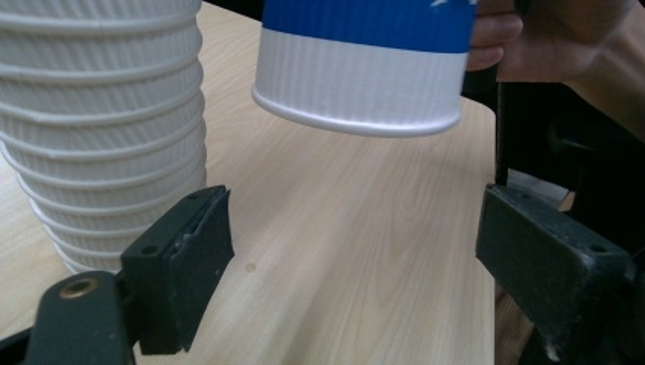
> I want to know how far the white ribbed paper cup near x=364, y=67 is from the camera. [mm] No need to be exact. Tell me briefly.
It's 96 mm away.
